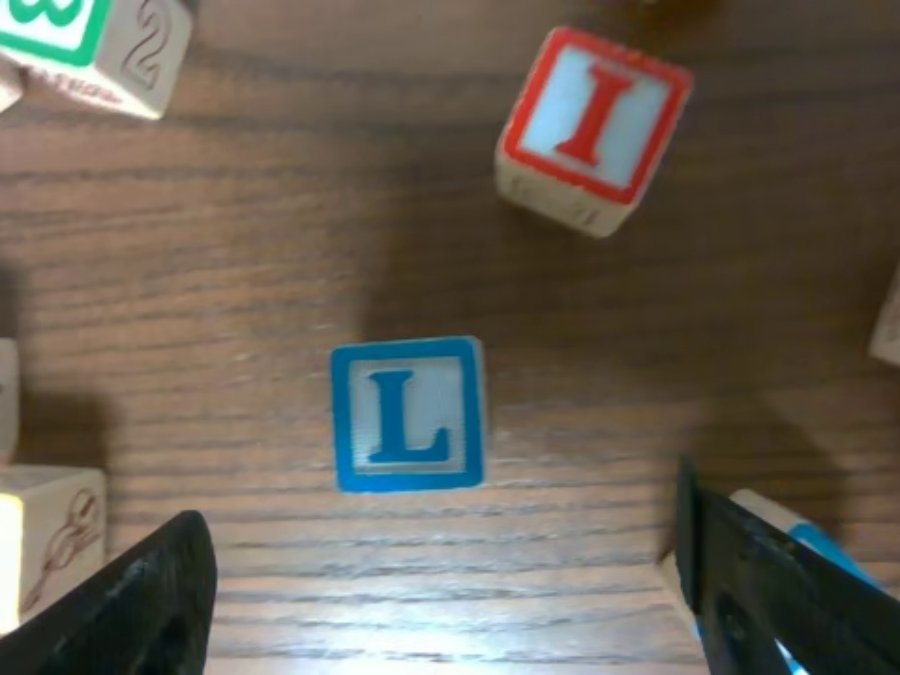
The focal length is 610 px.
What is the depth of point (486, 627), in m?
0.15
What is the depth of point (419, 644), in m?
0.15
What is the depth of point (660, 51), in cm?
14.7
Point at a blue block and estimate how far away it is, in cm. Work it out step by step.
Pixel: (409, 402)
Edges: (405, 341), (413, 489)
Size in pixels = √((413 − 405)² + (489 − 341)²) = 148 px
Physical size ≈ 2.9 cm
Distance = focal length × physical size / size in pixels = 610 × 2.9 / 148 = 12.0 cm
